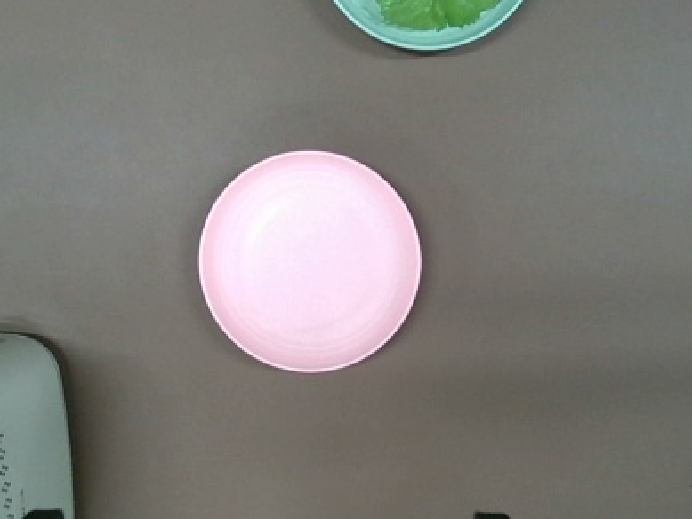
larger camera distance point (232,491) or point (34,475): Point (232,491)
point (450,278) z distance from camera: 65.2 centimeters
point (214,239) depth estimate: 62.8 centimeters
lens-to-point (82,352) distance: 64.9 centimeters
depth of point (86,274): 64.4 centimeters
